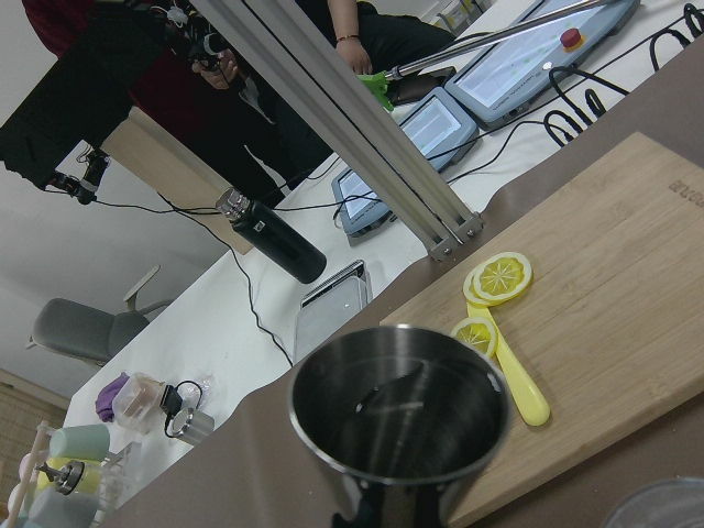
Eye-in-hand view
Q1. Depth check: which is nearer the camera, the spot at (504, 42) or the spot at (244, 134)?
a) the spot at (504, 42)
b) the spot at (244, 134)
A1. a

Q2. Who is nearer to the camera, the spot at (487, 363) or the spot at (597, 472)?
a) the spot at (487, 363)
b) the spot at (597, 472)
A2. a

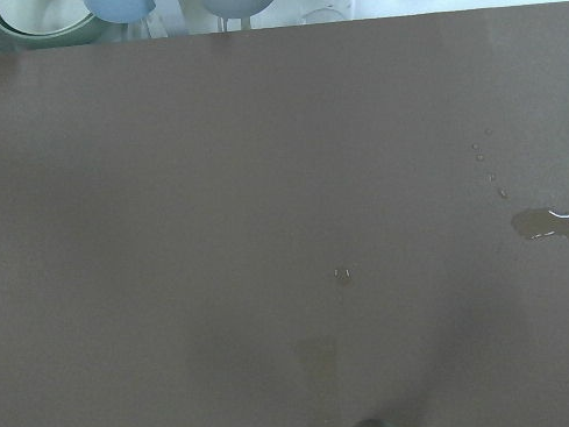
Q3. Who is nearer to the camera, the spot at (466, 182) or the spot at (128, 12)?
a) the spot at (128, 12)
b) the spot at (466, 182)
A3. b

